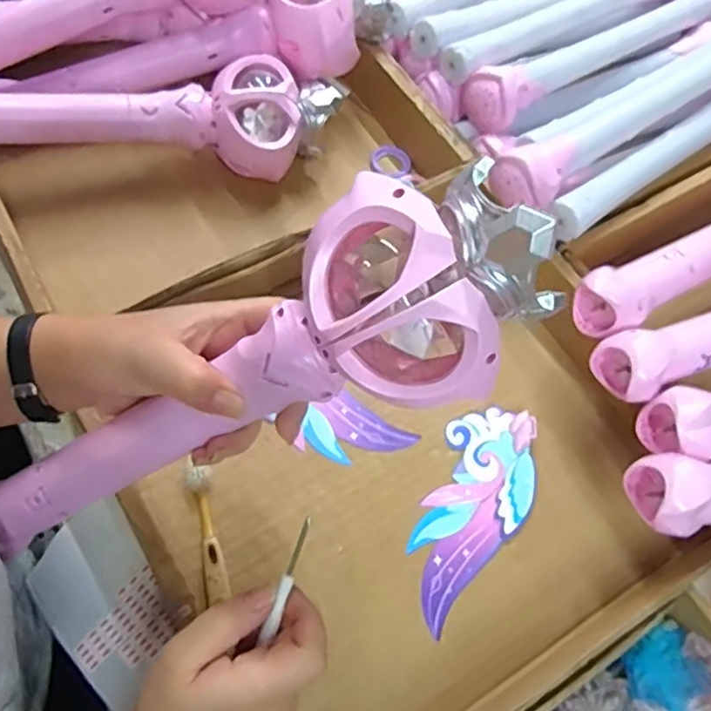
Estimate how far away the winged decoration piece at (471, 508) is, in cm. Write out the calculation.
Edge pixels: (508, 410), (432, 637)
Real size ~ 17.2 cm
Apparent size = sqrt((508 - 432)**2 + (637 - 410)**2) = 239 px
Focal length ~ 630 px
Depth = focal length * real size / apparent size = 630 * 17.2 / 239 = 45.3 cm
